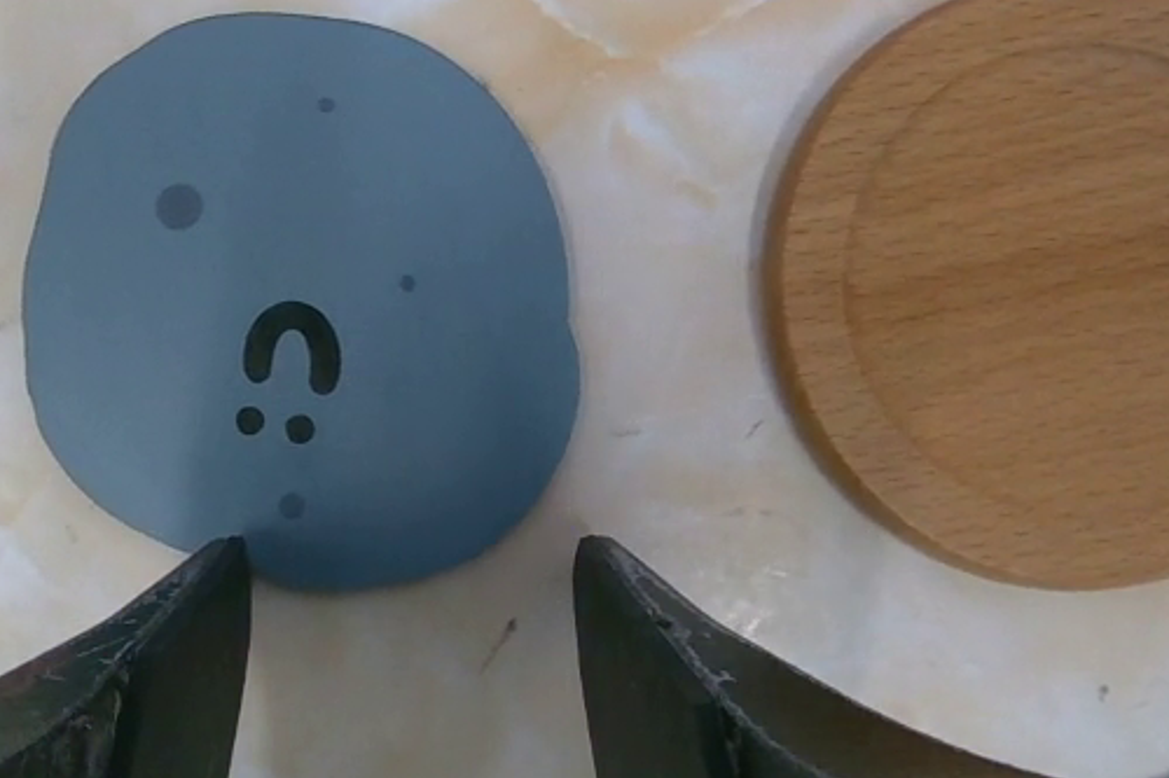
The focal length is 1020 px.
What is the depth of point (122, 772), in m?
0.09
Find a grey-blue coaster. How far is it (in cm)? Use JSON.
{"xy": [298, 321], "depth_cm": 15.0}
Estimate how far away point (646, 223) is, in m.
0.15
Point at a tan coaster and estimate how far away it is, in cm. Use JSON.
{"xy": [1076, 267], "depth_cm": 14.8}
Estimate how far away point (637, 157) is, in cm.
15.3
